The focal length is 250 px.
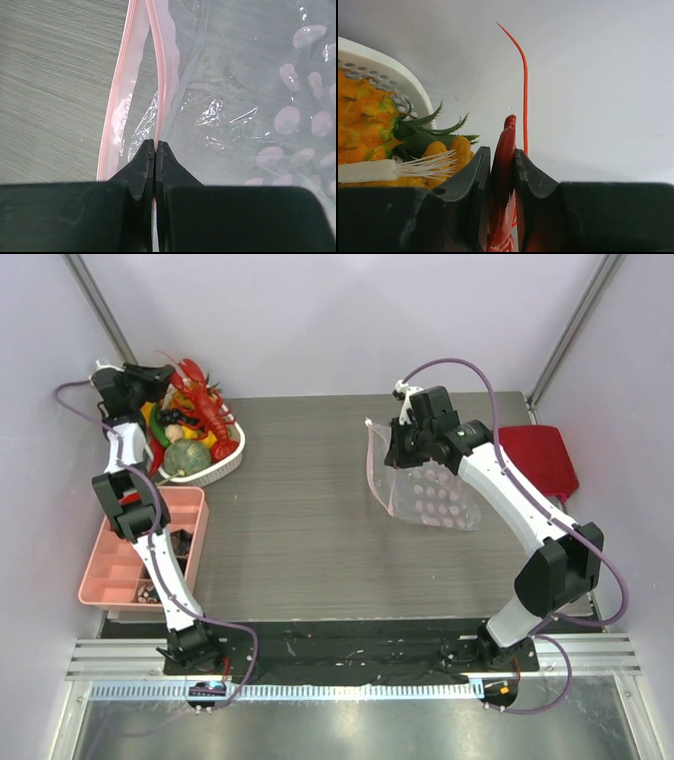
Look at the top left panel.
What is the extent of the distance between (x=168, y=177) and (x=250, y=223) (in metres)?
0.058

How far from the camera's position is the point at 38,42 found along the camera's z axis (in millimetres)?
388

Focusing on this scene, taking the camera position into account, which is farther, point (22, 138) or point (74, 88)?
point (22, 138)

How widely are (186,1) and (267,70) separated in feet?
0.478

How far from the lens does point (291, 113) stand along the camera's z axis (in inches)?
12.82

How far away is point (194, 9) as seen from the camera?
13.35 inches

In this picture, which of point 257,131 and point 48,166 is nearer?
point 257,131

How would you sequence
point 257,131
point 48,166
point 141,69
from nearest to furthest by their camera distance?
1. point 257,131
2. point 141,69
3. point 48,166

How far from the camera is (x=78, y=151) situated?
1.319 ft

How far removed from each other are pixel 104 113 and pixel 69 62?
0.318 feet

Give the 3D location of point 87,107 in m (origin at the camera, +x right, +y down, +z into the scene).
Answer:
(-0.126, -0.029, 0.385)

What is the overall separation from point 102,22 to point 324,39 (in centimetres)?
29.5

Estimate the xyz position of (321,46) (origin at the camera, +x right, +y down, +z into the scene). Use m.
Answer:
(0.187, -0.097, 0.303)

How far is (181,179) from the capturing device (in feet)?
0.288

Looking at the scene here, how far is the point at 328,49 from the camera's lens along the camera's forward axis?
0.302m

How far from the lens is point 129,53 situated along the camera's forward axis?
362mm

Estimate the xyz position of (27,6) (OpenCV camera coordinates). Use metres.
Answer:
(-0.225, -0.192, 0.383)

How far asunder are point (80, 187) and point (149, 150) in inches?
3.43

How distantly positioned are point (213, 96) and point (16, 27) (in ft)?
1.106

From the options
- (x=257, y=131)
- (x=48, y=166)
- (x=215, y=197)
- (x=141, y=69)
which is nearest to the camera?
(x=215, y=197)

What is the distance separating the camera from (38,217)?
1.27 inches

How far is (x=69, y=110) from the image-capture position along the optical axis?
0.394m

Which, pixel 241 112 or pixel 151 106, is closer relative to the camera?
pixel 241 112
